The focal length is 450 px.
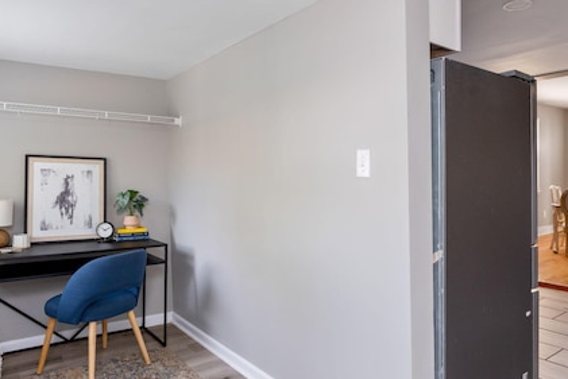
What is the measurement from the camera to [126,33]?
2802mm

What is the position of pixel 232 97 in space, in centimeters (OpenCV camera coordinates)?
(-35, -64, 309)

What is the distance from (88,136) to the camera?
12.4 feet

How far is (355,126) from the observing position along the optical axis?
6.93 feet

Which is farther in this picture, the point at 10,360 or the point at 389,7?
the point at 10,360

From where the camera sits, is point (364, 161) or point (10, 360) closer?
point (364, 161)

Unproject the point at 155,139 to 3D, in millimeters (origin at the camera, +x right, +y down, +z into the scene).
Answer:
(-1168, -459, 4085)

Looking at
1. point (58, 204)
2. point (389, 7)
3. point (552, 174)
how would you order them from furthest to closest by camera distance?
point (552, 174) > point (58, 204) > point (389, 7)

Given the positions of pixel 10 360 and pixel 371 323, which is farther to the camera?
pixel 10 360

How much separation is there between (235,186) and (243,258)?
1.60 ft

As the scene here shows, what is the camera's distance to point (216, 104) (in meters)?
3.30

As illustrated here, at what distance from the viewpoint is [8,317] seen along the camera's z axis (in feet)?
11.4

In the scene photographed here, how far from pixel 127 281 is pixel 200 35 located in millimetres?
1652

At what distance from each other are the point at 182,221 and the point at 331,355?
6.48ft

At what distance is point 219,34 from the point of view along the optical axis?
2.83m

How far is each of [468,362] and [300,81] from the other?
5.38 feet

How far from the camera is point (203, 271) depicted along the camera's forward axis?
139 inches

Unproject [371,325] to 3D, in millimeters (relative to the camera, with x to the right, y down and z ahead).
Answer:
(402, 621, 2079)

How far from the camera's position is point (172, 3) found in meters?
2.34

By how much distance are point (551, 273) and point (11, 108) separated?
583 centimetres

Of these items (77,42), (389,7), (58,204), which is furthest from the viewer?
(58,204)

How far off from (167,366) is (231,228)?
3.38ft

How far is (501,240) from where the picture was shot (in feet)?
7.60
